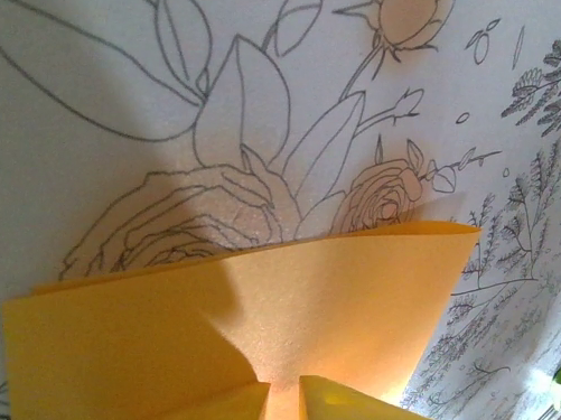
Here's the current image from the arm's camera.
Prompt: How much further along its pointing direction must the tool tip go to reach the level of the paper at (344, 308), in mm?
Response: 9 millimetres

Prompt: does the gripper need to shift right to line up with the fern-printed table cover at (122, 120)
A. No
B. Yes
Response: A. No

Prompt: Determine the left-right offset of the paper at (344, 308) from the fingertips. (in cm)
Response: right by 1.3 centimetres

